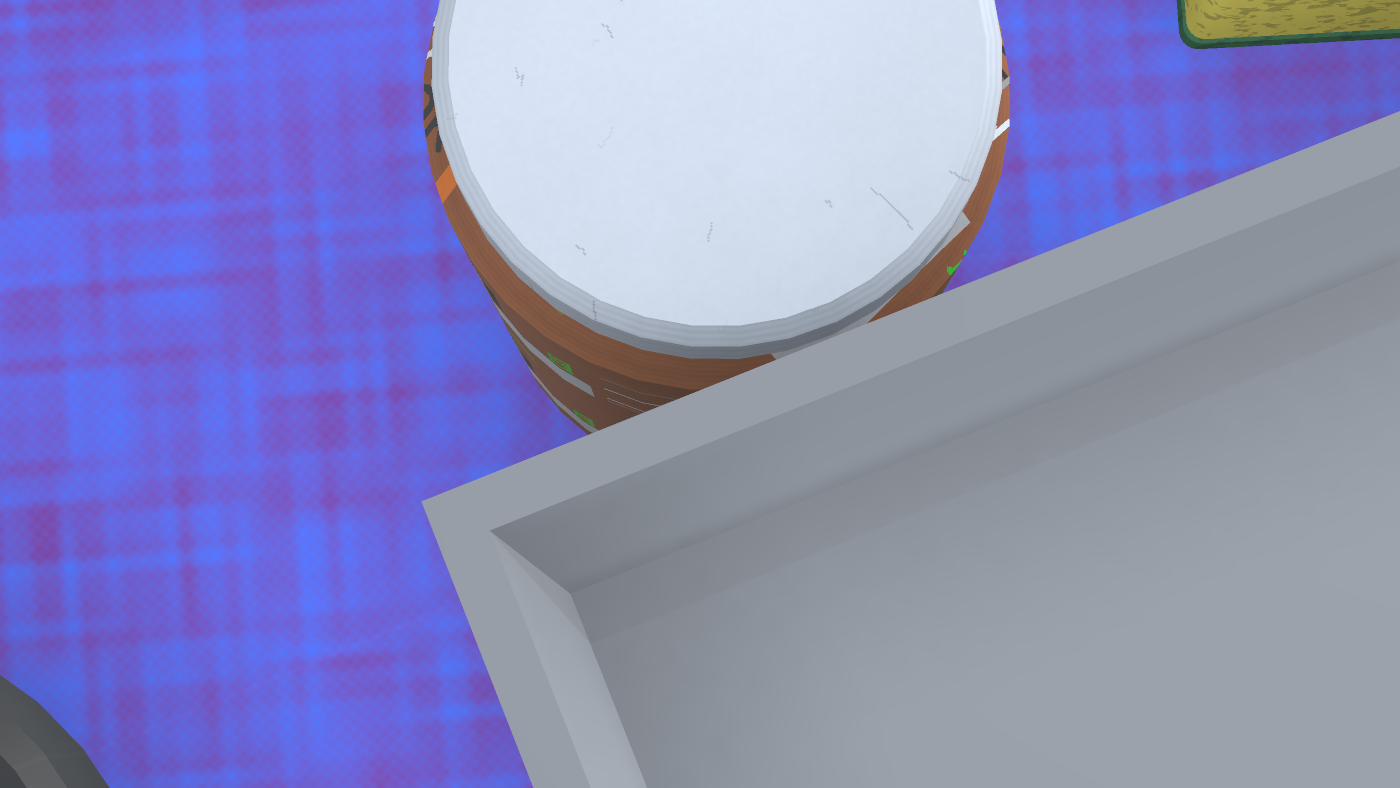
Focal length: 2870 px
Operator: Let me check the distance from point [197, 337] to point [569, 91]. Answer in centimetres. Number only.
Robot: 16.4
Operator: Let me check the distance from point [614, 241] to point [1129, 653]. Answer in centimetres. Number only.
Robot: 17.0
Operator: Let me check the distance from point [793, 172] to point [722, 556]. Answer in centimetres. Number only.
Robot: 15.1
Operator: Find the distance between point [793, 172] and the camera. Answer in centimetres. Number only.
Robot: 30.7
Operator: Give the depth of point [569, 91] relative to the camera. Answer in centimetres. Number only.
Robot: 30.8
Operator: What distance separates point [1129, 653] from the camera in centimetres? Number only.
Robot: 44.7
